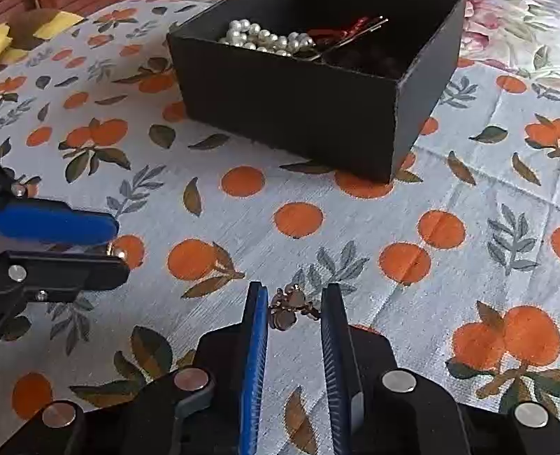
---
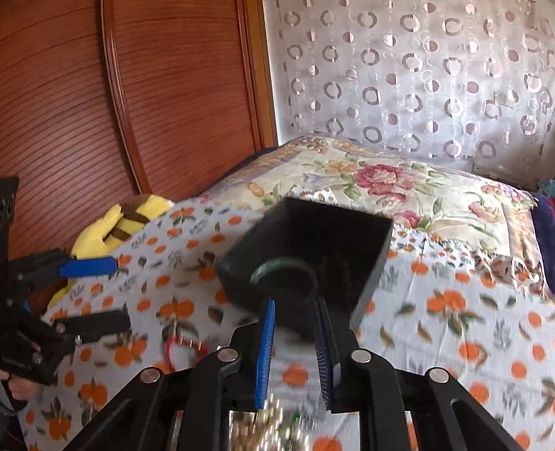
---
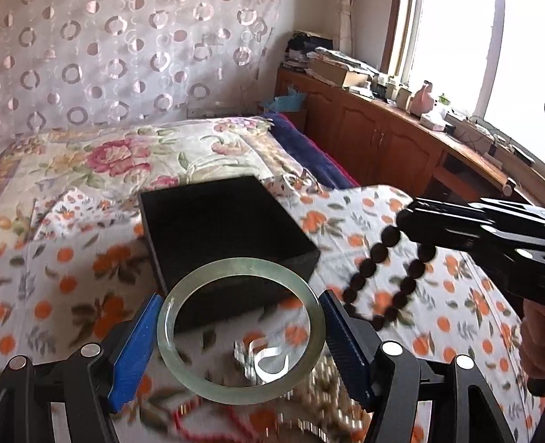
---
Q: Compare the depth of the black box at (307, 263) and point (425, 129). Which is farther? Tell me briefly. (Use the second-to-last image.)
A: Point (425, 129) is deeper.
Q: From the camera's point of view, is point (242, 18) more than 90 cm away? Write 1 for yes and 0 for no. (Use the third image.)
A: 1
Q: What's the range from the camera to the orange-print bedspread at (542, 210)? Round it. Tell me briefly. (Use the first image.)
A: Depth: 18 cm.
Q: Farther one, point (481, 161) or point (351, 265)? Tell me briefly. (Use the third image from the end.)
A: Looks like point (481, 161).
